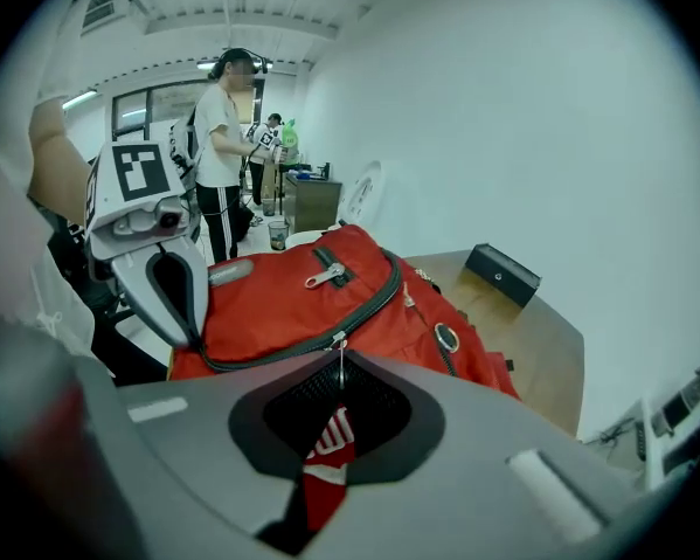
[request] Please tell me the depth of the point at (x=501, y=267) as seen from the camera.
(A) 0.452 metres (B) 0.810 metres
[reply] (A)
[request] I'd like the distance from the camera to the point at (x=261, y=195).
(A) 1.659 metres (B) 2.873 metres
[reply] (B)
[request] Work out which of the point at (x=472, y=278) and the point at (x=418, y=116) is closer to the camera.
(A) the point at (x=418, y=116) (B) the point at (x=472, y=278)
[reply] (B)
[request] What's the depth to the point at (x=295, y=243)?
(A) 0.575 metres (B) 1.163 metres (C) 0.284 metres (D) 2.352 metres
[reply] (B)
[request] camera to the point at (x=408, y=246) longer than camera to the point at (x=473, y=320)?
(A) Yes (B) No
[reply] (A)
[request] What's the distance between the point at (x=472, y=278) and the point at (x=408, y=246)?
(A) 0.998 metres (B) 0.584 metres (C) 0.342 metres (D) 1.704 metres
[reply] (B)
